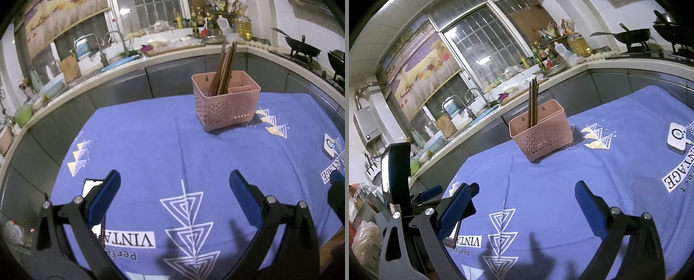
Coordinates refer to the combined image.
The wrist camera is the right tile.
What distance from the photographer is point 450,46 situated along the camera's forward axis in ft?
3.414

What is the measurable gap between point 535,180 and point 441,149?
975 millimetres

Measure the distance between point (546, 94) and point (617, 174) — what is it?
761 mm

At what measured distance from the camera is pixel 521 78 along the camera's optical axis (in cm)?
124.3

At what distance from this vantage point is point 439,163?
1.002 m

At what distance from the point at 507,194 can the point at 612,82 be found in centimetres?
86.7

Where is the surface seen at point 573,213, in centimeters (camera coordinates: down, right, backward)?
(12.7, 9.7, -22.0)

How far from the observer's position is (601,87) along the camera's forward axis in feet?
2.576

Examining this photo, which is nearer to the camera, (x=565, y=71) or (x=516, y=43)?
(x=565, y=71)

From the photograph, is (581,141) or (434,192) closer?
(434,192)

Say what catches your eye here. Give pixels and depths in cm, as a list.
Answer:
- basket [541,133]: 35.8 cm

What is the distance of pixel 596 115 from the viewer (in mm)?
416

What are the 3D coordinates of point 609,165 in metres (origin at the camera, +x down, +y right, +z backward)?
(0.040, 0.192, -0.248)

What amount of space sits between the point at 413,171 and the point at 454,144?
73.3 centimetres

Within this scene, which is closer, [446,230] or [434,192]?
[446,230]

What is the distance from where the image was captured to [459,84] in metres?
1.291

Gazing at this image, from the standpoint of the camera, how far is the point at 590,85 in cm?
83.5

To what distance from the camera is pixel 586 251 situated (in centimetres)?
14.9
